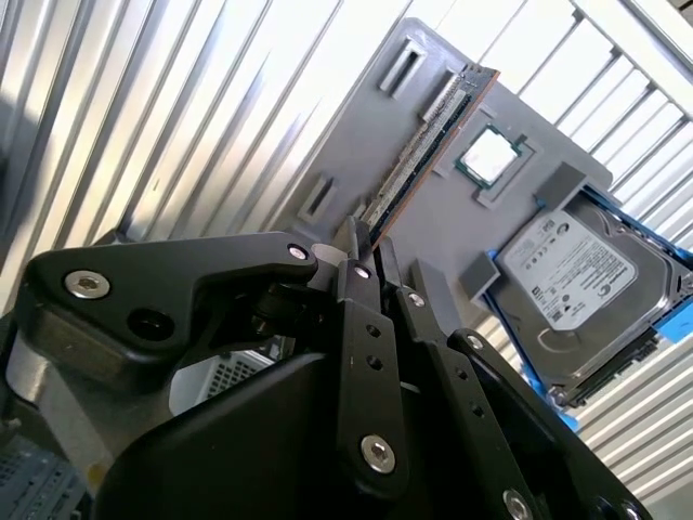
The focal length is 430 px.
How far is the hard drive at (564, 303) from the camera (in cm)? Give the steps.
Real size ≈ 10.4 cm
Edge pixels: (515, 340), (652, 239)
Apparent size = √((652 - 515)² + (340 - 239)²) = 170 px
Depth = focal length × real size / apparent size = 430 × 10.4 / 170 = 26.3 cm
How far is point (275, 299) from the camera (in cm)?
10.2
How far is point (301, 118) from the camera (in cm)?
32.2
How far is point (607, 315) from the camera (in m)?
0.24
